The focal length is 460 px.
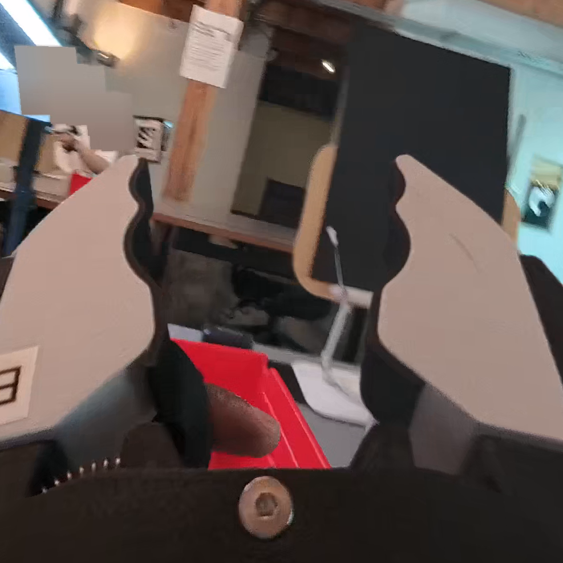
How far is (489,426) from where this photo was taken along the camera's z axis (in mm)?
68

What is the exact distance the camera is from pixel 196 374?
3.52 inches

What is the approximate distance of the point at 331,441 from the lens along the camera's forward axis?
62mm

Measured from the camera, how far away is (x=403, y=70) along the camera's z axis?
71.3 centimetres

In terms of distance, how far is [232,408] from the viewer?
9.2cm

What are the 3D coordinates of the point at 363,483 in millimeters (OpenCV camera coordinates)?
(9, 21, 58)

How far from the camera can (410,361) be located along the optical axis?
77 millimetres

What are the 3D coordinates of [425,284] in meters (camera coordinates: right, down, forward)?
(0.027, -0.001, 0.090)

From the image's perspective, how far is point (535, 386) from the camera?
0.073 m

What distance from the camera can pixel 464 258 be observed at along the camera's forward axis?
9.5cm

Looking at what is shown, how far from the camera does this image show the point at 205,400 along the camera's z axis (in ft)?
0.284
